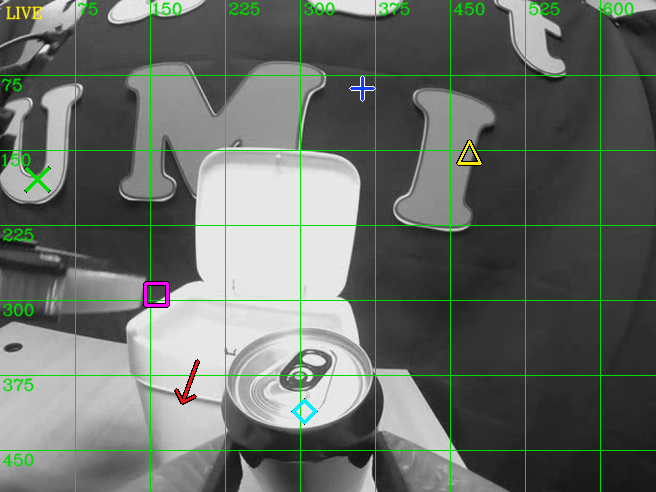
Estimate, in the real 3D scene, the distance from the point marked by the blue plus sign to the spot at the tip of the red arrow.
Approx. 522 millimetres.
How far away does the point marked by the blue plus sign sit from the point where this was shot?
Approx. 489 millimetres.
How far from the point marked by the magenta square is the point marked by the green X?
Approx. 379 millimetres.
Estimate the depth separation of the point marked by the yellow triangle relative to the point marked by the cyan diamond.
Approx. 435 millimetres.
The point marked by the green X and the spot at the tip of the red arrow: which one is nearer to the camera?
The spot at the tip of the red arrow.
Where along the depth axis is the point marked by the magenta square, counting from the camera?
Approx. 595 millimetres.
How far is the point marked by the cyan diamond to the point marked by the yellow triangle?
Approx. 555 millimetres.
